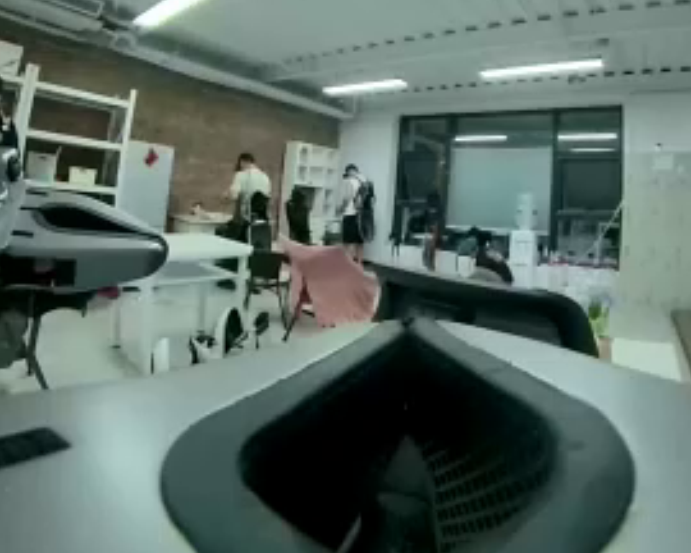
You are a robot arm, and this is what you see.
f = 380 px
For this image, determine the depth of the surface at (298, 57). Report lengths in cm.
The surface at (298, 57) sits 437.3 cm from the camera.
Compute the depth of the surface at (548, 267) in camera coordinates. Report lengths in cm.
From the viewpoint of this photo, the surface at (548, 267) is 475.2 cm away.
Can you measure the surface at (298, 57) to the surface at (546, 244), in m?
As the crow flies, the surface at (298, 57) to the surface at (546, 244) is 4.200 m.
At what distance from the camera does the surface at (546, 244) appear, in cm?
The estimated depth of the surface at (546, 244) from the camera is 495.5 cm.
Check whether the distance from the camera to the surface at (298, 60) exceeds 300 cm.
yes
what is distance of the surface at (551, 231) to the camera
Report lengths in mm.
The camera sees the surface at (551, 231) at a depth of 4845 mm.
